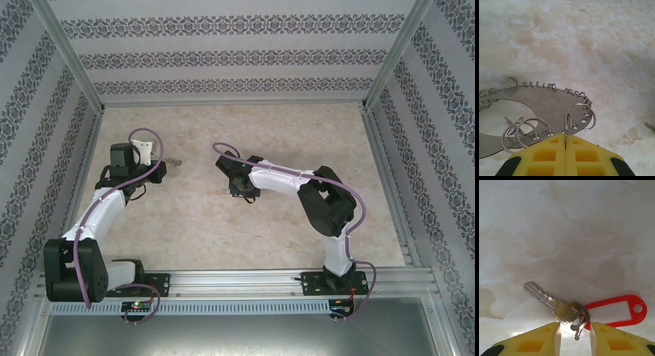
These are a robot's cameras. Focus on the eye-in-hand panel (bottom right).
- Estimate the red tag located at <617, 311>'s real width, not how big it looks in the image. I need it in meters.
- 0.023 m
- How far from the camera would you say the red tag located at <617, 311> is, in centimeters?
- 11.1 cm
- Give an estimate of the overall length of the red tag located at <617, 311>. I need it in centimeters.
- 4.2 cm
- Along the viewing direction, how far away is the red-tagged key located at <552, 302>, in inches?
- 4.4 in
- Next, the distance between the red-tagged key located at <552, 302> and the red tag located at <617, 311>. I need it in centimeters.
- 4.9 cm
